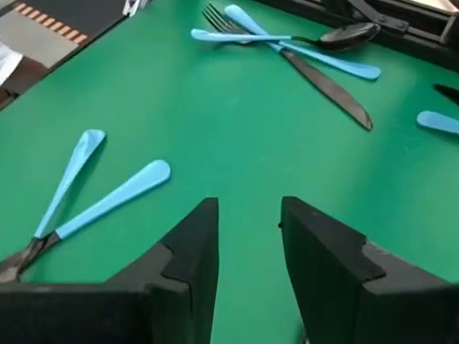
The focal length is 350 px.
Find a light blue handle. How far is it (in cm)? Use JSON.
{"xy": [153, 175], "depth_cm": 29.0}
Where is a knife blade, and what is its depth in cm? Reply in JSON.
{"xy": [323, 82], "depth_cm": 35.2}
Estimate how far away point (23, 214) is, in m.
0.278
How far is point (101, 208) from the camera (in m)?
0.275
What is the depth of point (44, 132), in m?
0.326
